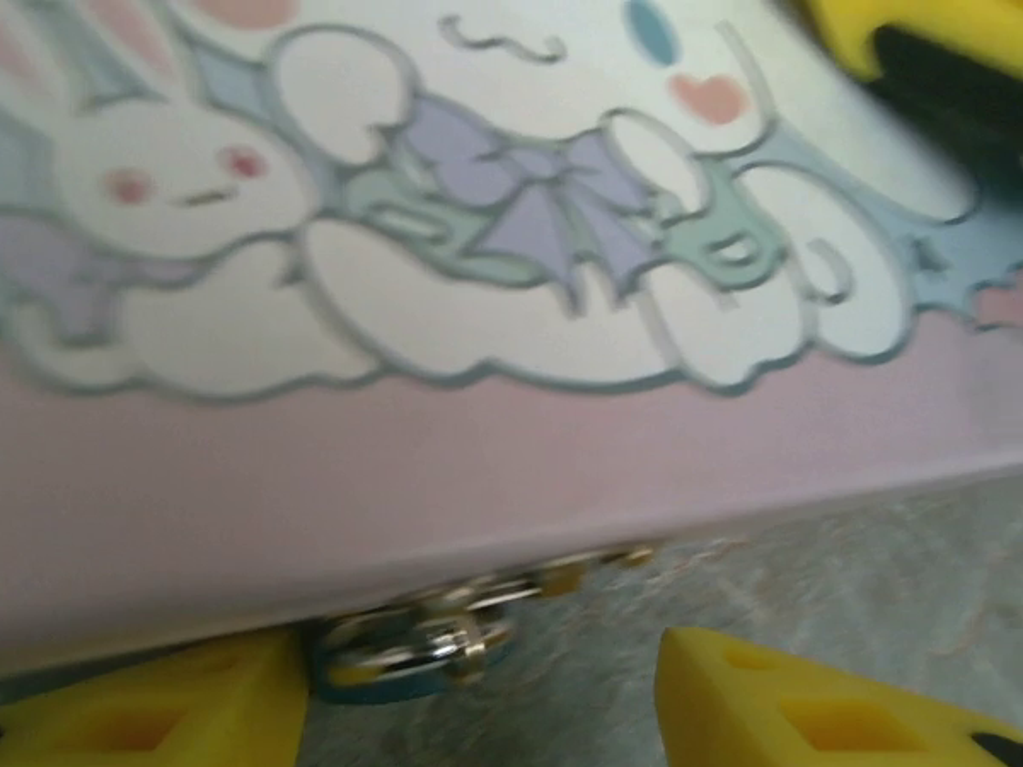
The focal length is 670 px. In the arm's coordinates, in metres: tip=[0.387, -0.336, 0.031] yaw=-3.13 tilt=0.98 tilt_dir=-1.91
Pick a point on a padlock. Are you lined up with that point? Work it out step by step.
Padlock: pixel (410, 646)
Where the gripper would land if lowered vertically: (481, 658)
Error right in the image ~ -0.013 m
Error up in the image ~ 0.001 m
Image right, in the arm's axes = (cos(yaw), sin(yaw)) = (cos(-3.13), sin(-3.13)) = (-1.000, -0.012)
Image up, in the arm's axes = (-sin(yaw), cos(yaw)) = (0.012, -1.000)
Move = error right * image right + error up * image up = -0.013 * (-1.000, -0.012) + 0.001 * (0.012, -1.000) = (0.013, -0.001) m
Goal = tip + move = (0.387, -0.336) + (0.013, -0.001) = (0.400, -0.337) m
Distance to move = sqrt(0.013**2 + (-0.001)**2) = 0.013 m
Lined up (within 0.02 m)? 0.013 < 0.02, so yes
